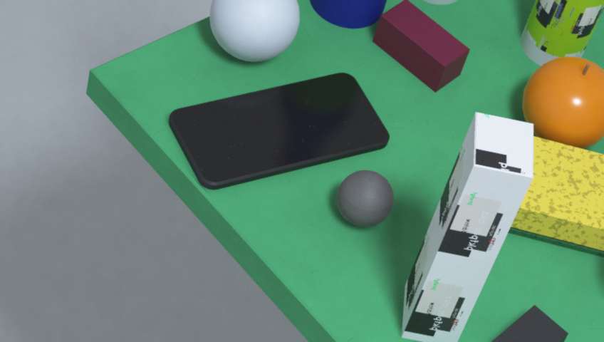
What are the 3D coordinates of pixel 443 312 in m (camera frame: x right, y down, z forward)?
(0.093, 0.093, 1.189)

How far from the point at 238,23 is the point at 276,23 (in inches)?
1.08

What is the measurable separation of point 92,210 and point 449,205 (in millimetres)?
1111

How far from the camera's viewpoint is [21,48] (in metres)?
2.335

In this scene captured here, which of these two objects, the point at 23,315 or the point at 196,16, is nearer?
the point at 23,315

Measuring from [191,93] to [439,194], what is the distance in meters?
0.195

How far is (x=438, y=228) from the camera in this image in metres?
1.156

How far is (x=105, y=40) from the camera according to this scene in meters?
2.372

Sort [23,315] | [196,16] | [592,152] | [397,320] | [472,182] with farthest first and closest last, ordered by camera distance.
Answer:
1. [196,16]
2. [23,315]
3. [592,152]
4. [397,320]
5. [472,182]

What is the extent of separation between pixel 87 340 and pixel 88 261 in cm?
11.3

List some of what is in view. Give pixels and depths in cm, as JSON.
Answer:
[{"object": "ball", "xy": [365, 198], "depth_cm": 124.1}, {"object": "block", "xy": [420, 45], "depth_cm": 135.4}]

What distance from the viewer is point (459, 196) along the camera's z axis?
3.619 ft

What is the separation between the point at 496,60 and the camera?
55.26 inches

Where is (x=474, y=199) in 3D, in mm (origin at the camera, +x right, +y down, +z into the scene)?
(105, 17, 1101)

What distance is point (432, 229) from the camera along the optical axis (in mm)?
1176

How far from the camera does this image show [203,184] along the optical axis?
4.140 ft

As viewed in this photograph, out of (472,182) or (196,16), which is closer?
(472,182)

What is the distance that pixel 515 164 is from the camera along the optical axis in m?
1.084
